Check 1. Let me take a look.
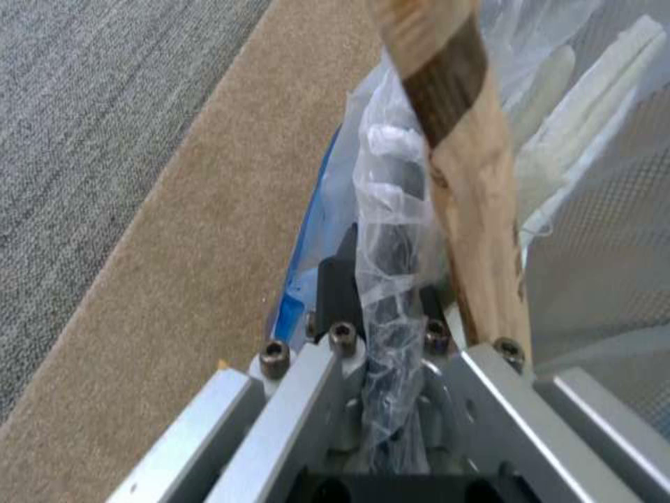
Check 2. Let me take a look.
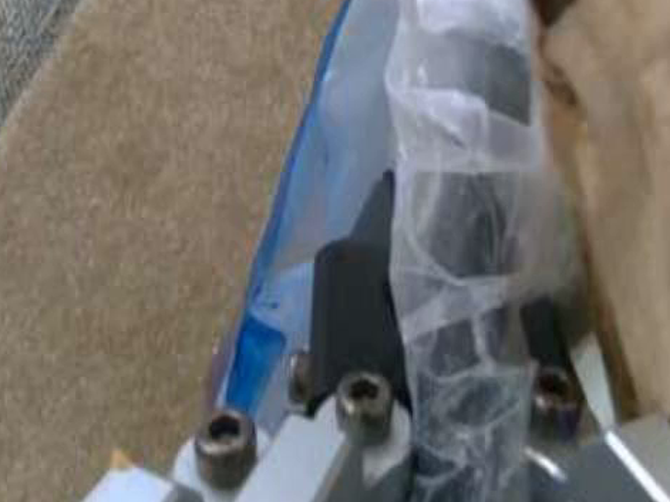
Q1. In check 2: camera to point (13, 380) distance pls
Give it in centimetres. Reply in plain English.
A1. About 37.1 cm.

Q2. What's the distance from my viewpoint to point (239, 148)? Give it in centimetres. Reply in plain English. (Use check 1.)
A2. The depth is 43.0 cm.

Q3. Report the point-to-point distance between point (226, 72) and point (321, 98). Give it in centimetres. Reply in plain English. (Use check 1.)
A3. The distance is about 13.4 cm.

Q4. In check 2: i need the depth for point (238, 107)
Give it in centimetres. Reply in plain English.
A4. The camera is 44.8 cm from point (238, 107).

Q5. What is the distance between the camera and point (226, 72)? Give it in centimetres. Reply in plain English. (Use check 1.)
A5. I'd estimate 46.5 cm.

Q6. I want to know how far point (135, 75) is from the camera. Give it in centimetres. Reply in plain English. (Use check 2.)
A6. Approximately 44.2 cm.

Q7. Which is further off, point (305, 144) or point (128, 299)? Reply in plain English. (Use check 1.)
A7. point (305, 144)

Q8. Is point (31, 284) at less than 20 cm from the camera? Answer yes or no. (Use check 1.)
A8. No

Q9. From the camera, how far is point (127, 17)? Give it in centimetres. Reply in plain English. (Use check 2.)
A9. I'd say 45.6 cm.

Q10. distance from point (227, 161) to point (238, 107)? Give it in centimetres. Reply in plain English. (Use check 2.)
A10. Around 3.1 cm, point to point.

